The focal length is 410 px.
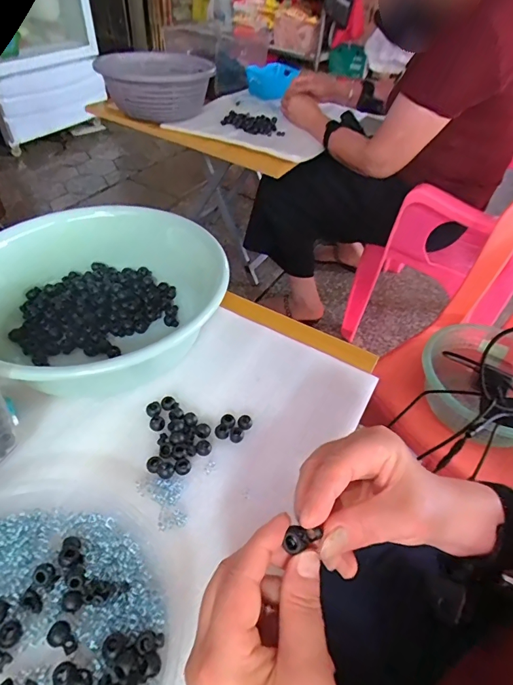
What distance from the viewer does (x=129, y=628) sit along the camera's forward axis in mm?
301

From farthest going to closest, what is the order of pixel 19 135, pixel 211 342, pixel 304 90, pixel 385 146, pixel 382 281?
pixel 19 135, pixel 382 281, pixel 304 90, pixel 385 146, pixel 211 342

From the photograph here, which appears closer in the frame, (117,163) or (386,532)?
(386,532)

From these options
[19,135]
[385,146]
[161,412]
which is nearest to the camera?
[161,412]

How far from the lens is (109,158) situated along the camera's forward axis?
90.38 inches

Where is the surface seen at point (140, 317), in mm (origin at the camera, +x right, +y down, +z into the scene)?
(-150, -33, 529)

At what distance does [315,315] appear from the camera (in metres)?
1.338

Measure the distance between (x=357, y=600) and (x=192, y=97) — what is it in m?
1.189

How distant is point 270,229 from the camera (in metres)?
1.209

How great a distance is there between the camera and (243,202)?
6.679 ft

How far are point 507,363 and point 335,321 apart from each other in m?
0.674

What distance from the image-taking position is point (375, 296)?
1.509 metres

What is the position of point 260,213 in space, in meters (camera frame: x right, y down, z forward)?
(0.012, -0.373, 1.180)

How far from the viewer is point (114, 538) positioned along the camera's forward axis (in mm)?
343

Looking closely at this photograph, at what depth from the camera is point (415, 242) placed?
40.71 inches

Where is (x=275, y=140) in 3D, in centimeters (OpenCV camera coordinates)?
(5.2, -53.9, 109.2)

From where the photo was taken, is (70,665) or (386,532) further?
(70,665)

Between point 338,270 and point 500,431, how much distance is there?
1.064 m

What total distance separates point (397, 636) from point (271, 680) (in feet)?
0.712

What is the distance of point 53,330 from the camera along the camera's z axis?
50.9cm

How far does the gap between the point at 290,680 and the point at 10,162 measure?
8.715 feet

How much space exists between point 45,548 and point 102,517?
0.048 m

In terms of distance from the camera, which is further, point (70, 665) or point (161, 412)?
point (161, 412)
